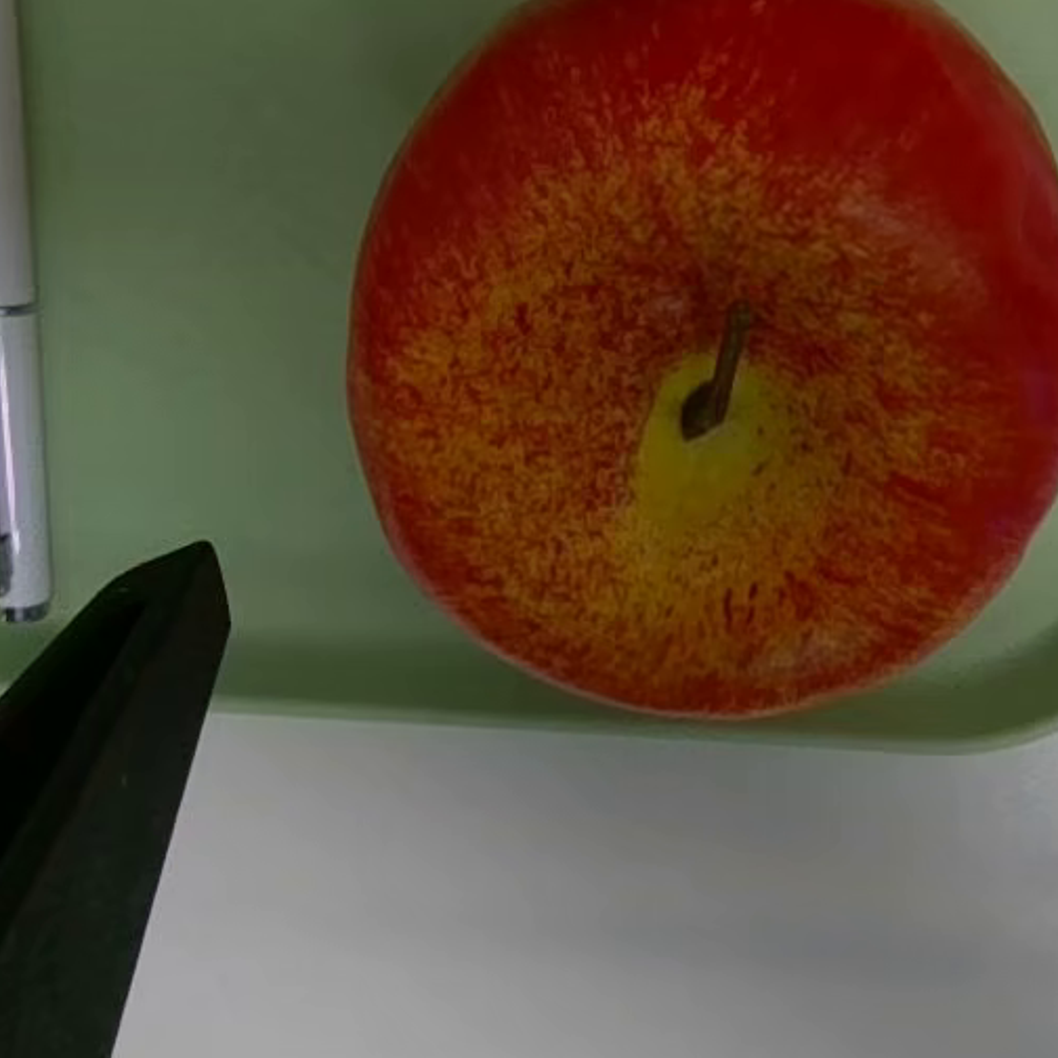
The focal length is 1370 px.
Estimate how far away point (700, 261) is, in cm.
12.6
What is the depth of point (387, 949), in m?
0.24
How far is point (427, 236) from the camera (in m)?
0.13
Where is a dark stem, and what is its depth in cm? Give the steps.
Location: (704, 410)
Opposite edges: (688, 440), (753, 310)
Size in the image = √((753 − 688)² + (440 − 310)²) = 145 px
Actual size ≈ 1.4 cm
Depth = focal length × actual size / size in the image = 1370 × 1.4 / 145 = 13.2 cm
